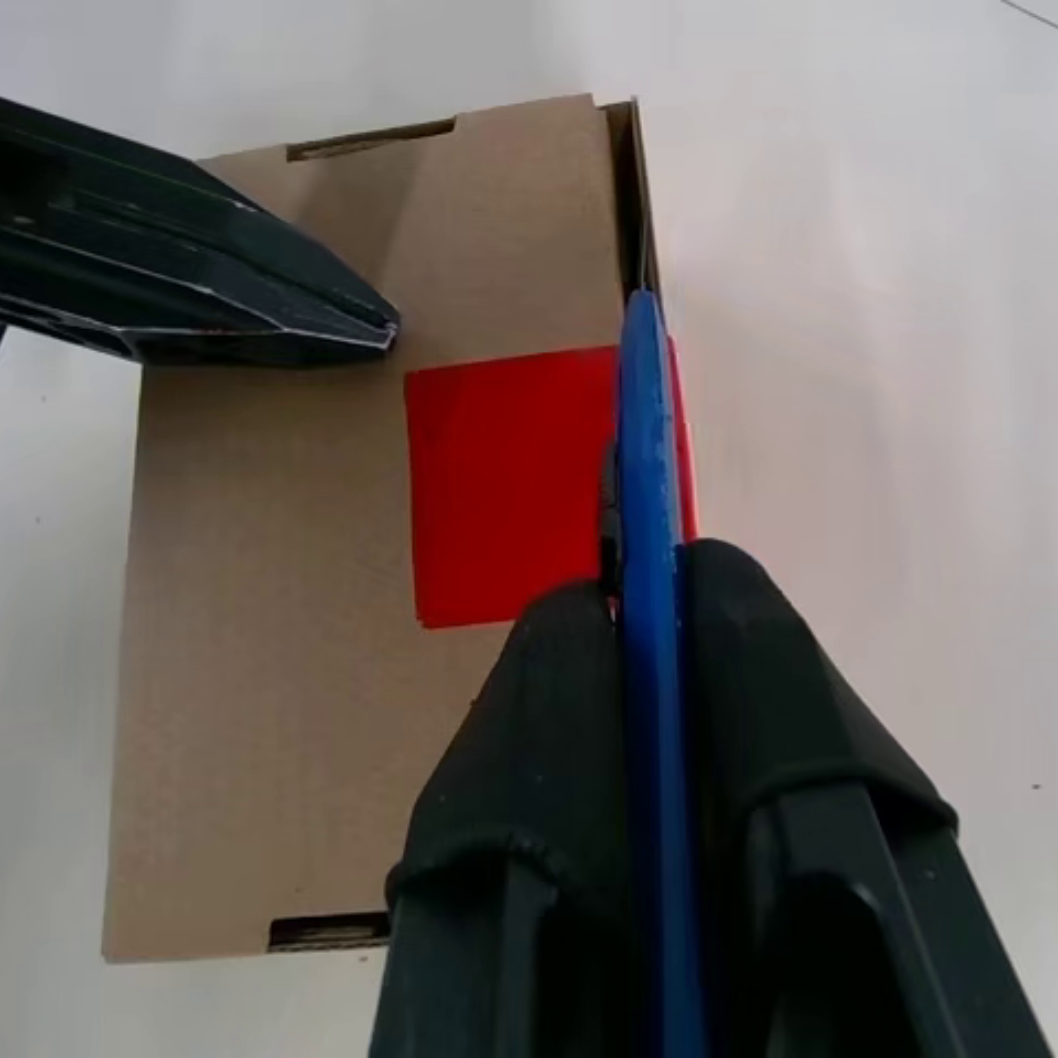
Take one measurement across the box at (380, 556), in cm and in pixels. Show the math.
Real size ≈ 13.3 cm
Endpoints: (350, 945), (415, 125)
Apparent size = √((415 - 350)² + (945 - 125)²) = 823 px
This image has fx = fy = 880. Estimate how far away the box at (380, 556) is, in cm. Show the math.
Depth = focal length · real size / apparent size = 880 · 13.3 / 823 = 14.2 cm
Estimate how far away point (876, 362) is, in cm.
21.9
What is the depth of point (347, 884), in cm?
11.5
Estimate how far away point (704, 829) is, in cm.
6.4
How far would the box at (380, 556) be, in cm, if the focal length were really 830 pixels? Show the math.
Depth = focal length · real size / apparent size = 830 · 13.3 / 823 = 13.4 cm
